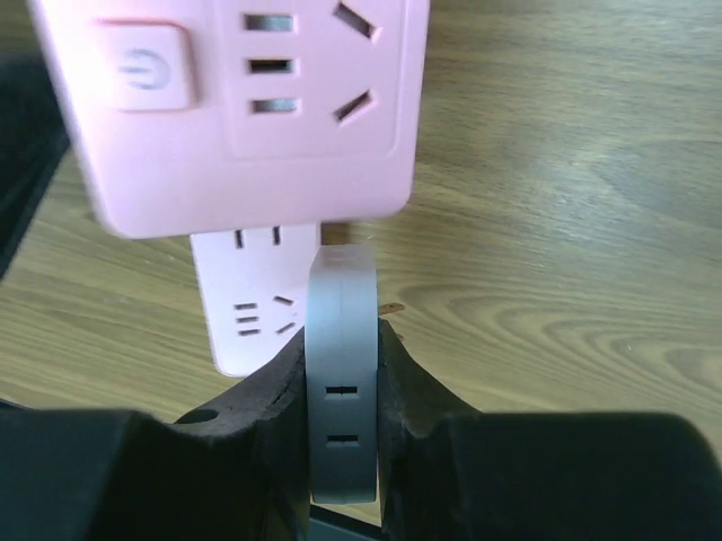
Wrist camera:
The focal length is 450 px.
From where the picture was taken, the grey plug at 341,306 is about 10 cm away.
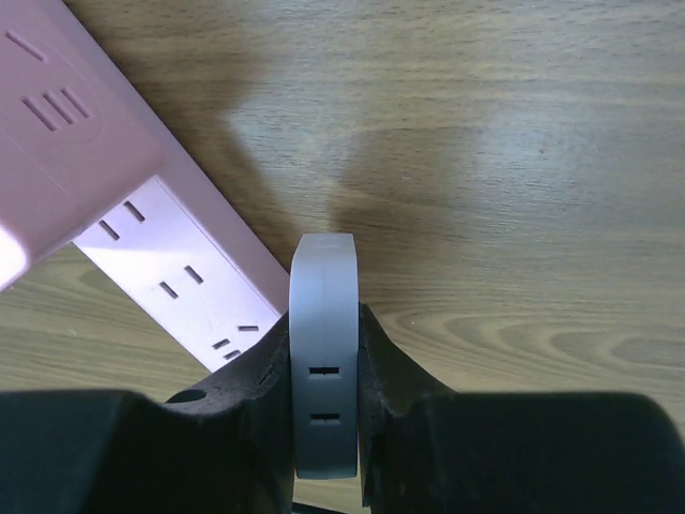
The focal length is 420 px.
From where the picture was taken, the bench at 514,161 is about 13 cm away.
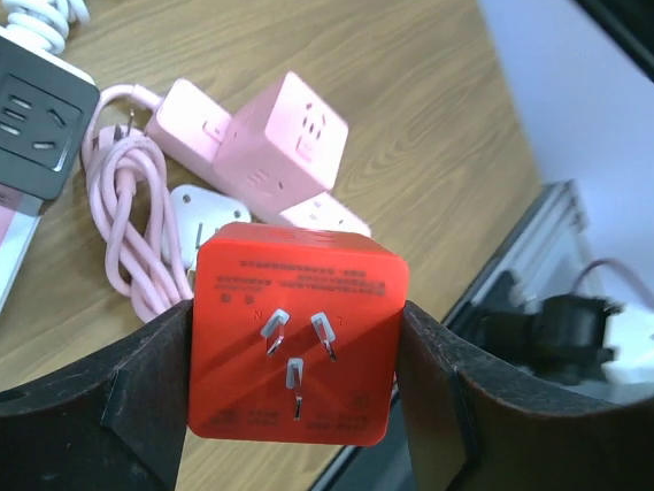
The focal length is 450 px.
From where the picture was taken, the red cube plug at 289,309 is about 12 cm away.
